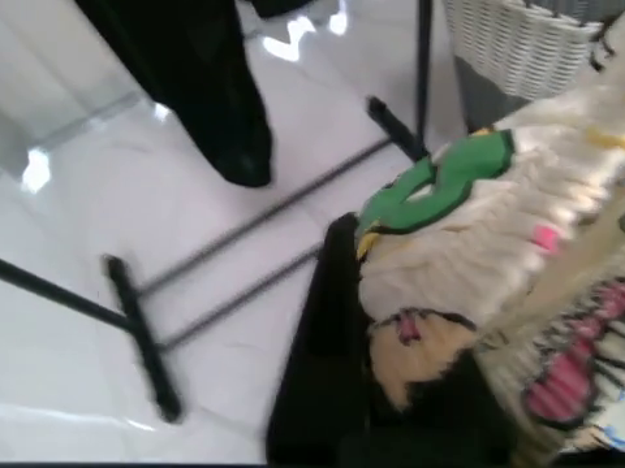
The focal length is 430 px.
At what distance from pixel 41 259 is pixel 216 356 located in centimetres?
53.8

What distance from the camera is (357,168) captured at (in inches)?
38.03

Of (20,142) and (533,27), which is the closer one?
(533,27)

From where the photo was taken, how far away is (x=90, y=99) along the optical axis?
1.155 meters

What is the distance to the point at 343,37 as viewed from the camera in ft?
3.858

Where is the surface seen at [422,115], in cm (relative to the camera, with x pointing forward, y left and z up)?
(81.3, -21.5, 23.1)

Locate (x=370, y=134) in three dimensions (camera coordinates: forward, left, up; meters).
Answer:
(1.001, -0.139, 0.237)

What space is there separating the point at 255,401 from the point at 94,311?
1.071 feet

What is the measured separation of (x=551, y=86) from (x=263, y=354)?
2.125ft

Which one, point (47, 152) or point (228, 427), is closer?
point (228, 427)

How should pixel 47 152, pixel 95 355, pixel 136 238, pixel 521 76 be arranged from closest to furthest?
pixel 521 76
pixel 95 355
pixel 136 238
pixel 47 152

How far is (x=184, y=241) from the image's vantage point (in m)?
0.964

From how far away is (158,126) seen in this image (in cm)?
114.8

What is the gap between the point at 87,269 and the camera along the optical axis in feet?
3.227

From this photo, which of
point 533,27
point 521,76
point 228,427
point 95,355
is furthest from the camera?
point 95,355

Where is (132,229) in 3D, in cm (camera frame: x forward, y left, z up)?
(101.0, 42.6, 1.0)

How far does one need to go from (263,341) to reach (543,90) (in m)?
0.631

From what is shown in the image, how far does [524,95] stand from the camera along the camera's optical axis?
585 millimetres

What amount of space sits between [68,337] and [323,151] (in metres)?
0.697

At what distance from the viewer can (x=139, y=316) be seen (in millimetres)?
876

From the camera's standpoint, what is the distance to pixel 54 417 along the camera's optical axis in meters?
0.831

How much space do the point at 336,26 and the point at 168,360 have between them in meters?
0.984
